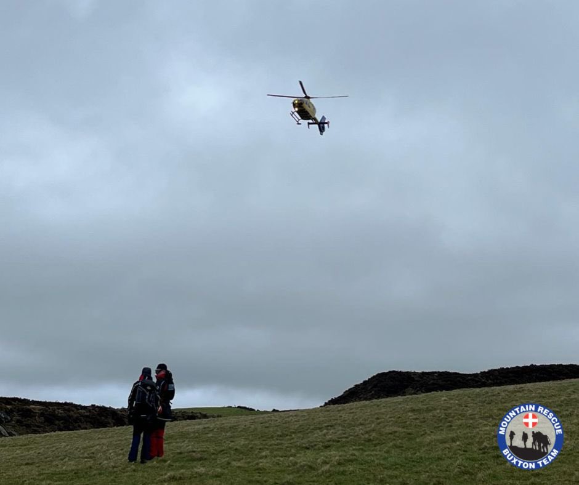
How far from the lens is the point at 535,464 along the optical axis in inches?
760

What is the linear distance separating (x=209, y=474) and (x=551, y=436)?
11.2 m

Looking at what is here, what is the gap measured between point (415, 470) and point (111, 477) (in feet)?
29.1

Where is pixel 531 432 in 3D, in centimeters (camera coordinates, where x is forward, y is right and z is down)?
(2180, 788, 619)

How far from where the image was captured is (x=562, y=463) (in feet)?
63.1

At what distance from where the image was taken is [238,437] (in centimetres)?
2783

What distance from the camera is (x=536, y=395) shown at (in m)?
33.4

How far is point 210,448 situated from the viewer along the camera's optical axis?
2466cm

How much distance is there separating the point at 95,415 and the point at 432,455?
3702 centimetres

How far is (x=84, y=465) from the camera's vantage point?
2219 cm

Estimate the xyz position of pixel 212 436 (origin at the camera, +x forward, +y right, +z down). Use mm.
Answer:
(28812, -3320, 8320)

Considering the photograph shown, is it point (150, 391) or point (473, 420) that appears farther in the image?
point (473, 420)

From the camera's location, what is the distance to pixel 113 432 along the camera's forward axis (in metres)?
34.0

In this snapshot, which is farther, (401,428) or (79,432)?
(79,432)

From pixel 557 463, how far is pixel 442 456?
11.4 ft

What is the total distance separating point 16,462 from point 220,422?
40.1ft

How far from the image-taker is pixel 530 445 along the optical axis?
20891 millimetres

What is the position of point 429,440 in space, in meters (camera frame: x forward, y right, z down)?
(24.02, 4.99, 7.09)

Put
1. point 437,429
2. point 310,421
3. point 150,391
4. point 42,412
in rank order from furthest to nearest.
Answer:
point 42,412
point 310,421
point 437,429
point 150,391

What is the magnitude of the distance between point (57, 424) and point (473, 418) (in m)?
32.5

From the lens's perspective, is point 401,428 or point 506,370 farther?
point 506,370

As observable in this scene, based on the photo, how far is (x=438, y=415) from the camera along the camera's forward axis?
2961 cm

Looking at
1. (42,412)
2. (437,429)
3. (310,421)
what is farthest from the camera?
(42,412)
